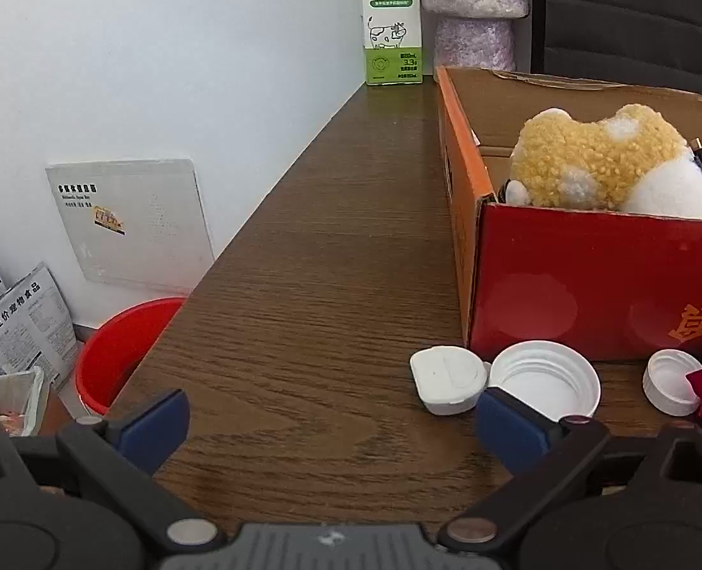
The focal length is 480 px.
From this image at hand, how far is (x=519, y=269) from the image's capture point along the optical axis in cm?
15.4

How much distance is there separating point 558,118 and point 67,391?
1344 millimetres

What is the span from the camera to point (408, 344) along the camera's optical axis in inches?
7.92

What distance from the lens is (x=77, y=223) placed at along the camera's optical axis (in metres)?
1.000

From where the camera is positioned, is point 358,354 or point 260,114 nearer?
point 358,354

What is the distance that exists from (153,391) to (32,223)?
1.161m

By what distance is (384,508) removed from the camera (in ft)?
0.462

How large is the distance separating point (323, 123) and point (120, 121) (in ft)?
1.356

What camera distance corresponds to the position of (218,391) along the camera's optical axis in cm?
18.5

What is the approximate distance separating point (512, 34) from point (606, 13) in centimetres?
12.5

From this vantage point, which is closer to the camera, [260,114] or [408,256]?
[408,256]

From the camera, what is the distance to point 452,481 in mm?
147

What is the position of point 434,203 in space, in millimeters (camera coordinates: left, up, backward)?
(-54, 52, -301)

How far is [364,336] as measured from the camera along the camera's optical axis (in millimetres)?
207

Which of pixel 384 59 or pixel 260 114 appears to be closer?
pixel 384 59

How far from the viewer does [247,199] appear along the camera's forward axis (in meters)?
0.853

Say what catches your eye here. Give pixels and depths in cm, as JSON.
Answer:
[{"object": "small white cap", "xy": [670, 379], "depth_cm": 16.0}, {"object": "flip cap", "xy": [446, 378], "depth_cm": 16.8}, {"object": "plush toy", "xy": [603, 164], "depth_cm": 21.0}, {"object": "large white lid", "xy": [546, 381], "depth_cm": 15.6}]

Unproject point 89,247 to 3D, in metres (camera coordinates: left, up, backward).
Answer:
(0.631, 0.089, -1.036)
